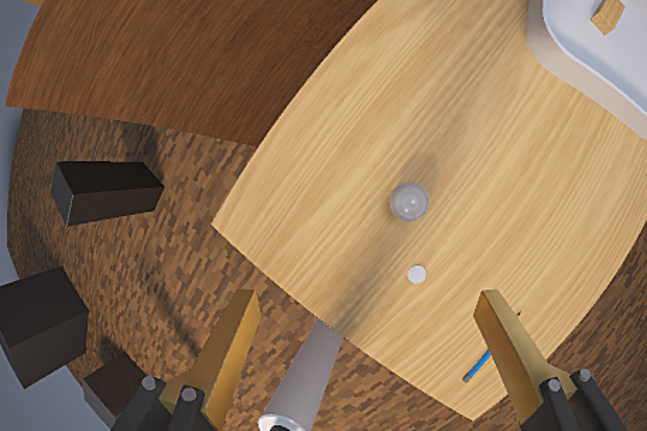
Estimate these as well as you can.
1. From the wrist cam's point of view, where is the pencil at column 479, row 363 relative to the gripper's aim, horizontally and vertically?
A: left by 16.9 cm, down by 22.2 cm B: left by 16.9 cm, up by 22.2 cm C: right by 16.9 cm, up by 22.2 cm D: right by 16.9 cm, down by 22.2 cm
D
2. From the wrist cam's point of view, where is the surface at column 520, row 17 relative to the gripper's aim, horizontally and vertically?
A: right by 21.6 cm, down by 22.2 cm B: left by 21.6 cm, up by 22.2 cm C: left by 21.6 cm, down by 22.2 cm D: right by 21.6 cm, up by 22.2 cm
D
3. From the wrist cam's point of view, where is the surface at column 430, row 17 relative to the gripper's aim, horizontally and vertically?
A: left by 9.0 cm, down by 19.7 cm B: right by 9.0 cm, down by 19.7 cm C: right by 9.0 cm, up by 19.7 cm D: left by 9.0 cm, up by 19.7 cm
C
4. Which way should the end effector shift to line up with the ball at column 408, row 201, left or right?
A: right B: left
A
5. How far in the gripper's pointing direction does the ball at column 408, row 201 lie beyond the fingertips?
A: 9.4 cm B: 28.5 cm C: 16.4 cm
C
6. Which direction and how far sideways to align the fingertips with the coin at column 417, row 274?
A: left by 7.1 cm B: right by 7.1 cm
B
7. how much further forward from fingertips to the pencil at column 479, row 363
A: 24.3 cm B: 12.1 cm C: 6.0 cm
B
